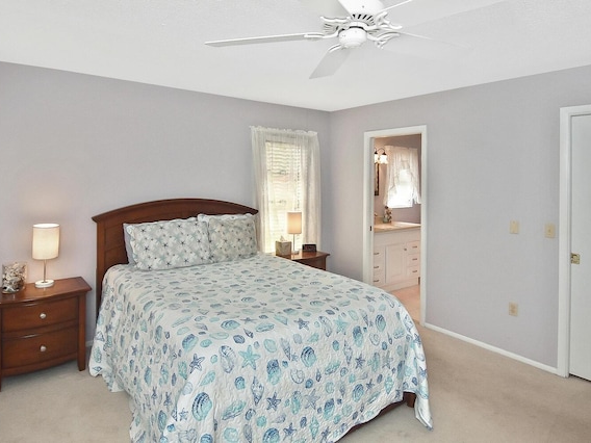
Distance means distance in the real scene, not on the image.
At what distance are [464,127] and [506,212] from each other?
87 centimetres

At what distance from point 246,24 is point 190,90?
1.92 metres

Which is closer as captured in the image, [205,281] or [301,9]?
[301,9]

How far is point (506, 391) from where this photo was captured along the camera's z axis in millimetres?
2867

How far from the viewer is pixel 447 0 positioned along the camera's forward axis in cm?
181

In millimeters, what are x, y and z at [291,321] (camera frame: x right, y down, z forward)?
(-19, 545, 2188)

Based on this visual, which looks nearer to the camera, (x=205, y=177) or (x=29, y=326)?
(x=29, y=326)

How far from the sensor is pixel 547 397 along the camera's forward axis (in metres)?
2.78

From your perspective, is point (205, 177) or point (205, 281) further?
point (205, 177)

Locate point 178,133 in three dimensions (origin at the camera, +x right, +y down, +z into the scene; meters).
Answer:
(-1.14, -0.86, 3.94)

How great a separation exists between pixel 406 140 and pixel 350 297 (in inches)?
168

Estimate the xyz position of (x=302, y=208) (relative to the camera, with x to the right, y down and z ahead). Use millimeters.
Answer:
(82, -157, 4874)

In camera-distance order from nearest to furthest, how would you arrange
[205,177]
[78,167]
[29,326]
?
[29,326] → [78,167] → [205,177]

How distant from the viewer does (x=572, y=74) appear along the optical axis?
3.00 meters

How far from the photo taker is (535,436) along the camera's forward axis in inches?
92.3

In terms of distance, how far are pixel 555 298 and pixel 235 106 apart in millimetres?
3448

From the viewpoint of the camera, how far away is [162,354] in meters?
2.09

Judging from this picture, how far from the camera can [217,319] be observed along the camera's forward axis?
2.19m

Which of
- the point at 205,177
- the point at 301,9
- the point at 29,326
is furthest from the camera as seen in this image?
the point at 205,177

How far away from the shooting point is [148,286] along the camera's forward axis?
2.84 m

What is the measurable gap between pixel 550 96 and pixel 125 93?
3.56 m

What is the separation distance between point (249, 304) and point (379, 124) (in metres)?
2.88

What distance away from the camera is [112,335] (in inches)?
116
